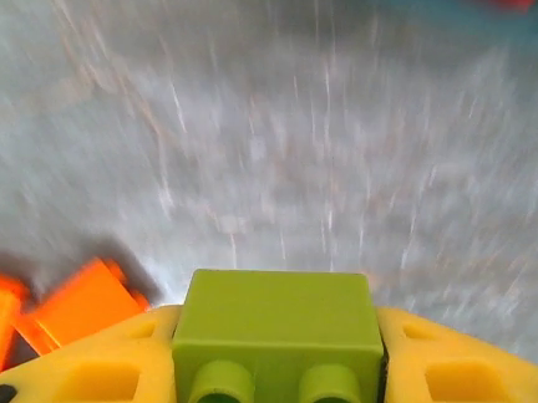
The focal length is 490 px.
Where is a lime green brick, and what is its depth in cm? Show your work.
Location: (280, 350)
Opposite edges: (174, 361), (381, 361)
Size in the image = 381 - 174 = 207 px
Real size ≈ 3.0 cm
Depth = focal length · real size / size in the image = 490 · 3.0 / 207 = 7.1 cm
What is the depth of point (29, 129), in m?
0.179
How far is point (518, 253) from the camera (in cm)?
19.9
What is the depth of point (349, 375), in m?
0.070
